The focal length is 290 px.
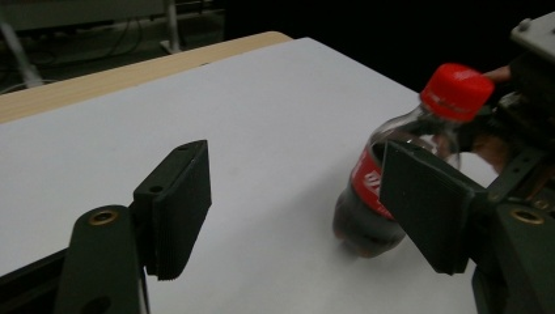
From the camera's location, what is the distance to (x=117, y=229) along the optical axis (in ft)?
0.20

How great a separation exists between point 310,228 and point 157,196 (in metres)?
0.24

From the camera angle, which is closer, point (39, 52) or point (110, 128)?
point (110, 128)

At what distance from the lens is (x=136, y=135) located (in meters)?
0.34

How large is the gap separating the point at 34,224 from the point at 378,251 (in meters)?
0.30

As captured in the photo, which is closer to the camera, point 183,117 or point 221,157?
point 221,157

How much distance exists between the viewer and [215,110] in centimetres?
39.7

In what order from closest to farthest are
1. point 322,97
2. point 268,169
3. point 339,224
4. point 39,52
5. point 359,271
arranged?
point 339,224 < point 359,271 < point 268,169 < point 322,97 < point 39,52

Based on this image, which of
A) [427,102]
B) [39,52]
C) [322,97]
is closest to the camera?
[427,102]

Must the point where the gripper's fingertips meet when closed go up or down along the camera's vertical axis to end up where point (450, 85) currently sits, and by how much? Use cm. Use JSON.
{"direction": "up", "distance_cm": 4.6}

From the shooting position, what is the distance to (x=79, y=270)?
5.2cm

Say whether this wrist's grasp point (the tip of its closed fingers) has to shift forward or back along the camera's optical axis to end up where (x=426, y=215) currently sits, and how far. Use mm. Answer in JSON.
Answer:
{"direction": "back", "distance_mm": 33}

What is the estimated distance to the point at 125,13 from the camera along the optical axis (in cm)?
151.7

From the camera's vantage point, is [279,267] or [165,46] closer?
[279,267]

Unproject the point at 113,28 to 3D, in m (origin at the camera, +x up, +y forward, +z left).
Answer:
(0.836, 1.822, 1.064)

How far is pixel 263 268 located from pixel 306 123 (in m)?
0.22

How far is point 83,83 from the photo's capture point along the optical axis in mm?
408

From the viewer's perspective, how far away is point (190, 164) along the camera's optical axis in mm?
86

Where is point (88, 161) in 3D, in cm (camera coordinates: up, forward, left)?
(-0.5, 30.4, 20.4)

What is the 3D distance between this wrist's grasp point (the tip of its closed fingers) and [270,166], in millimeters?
226

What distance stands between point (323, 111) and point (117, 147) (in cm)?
28.4

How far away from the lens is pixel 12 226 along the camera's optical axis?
0.798ft

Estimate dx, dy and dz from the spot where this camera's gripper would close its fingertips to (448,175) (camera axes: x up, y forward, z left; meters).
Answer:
(0.002, -0.039, -0.036)

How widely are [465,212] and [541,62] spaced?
168 millimetres

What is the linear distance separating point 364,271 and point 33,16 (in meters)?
1.71

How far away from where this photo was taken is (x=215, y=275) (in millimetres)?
241

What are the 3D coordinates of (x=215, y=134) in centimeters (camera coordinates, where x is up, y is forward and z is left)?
(3.0, 36.5, 8.0)
